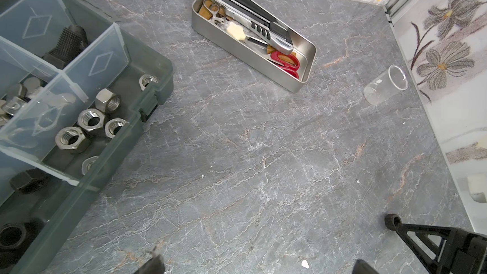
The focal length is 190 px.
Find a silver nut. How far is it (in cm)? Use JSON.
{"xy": [91, 118], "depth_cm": 21.5}
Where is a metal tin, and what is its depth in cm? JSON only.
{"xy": [304, 49], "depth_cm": 34.5}
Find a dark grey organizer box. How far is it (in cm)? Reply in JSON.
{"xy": [63, 214], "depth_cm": 15.7}
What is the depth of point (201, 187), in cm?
24.2
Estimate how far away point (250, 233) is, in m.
0.250
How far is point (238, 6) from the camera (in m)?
0.308
